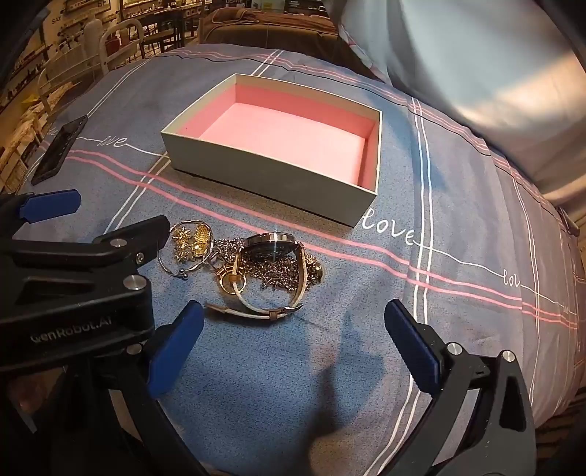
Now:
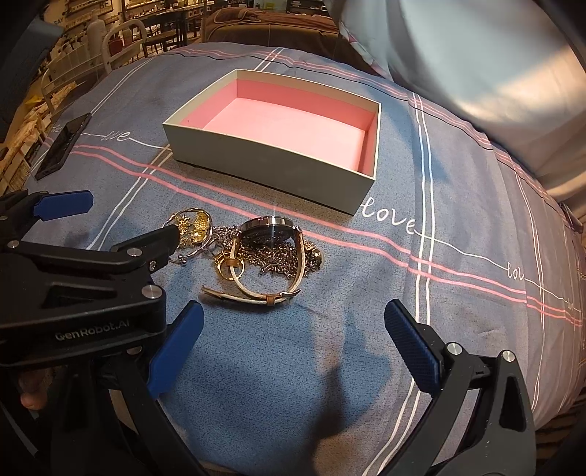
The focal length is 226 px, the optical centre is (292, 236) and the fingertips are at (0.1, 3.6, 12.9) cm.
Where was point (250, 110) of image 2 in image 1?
[249, 116]
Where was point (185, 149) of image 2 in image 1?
[183, 159]
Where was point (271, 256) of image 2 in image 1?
[272, 270]
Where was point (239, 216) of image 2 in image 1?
[240, 228]
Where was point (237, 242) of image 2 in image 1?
[239, 258]
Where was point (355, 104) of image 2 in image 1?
[355, 112]
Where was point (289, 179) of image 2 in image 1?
[290, 191]
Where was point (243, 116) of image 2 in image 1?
[241, 123]
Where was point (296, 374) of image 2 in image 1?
[298, 386]
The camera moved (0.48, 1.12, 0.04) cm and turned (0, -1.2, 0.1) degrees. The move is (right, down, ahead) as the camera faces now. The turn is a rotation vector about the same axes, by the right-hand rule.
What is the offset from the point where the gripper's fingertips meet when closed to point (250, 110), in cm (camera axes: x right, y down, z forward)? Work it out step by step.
Match in image 1: (249, 116)
Lens distortion: too large to triangulate
Depth by eye: about 26.3 cm
Right of the camera: about -5.7 cm
Down from the camera: about -16.9 cm
Offset = (right, down, depth) - fingertips = (-5.7, -16.9, 26.3) - (0.1, 3.6, 12.9) = (-5.8, -20.5, 13.4) cm
Is that point where the fingertips would close? no
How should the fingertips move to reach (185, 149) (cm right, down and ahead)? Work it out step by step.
Match in image 1: (183, 159)
Lens distortion: too large to triangulate
Depth by eye: about 19.2 cm
Right of the camera: about -10.6 cm
Down from the camera: about -8.6 cm
Offset = (right, down, depth) - fingertips = (-10.6, -8.6, 19.2) - (0.1, 3.6, 12.9) = (-10.7, -12.2, 6.3) cm
Is that point where the fingertips would close? no
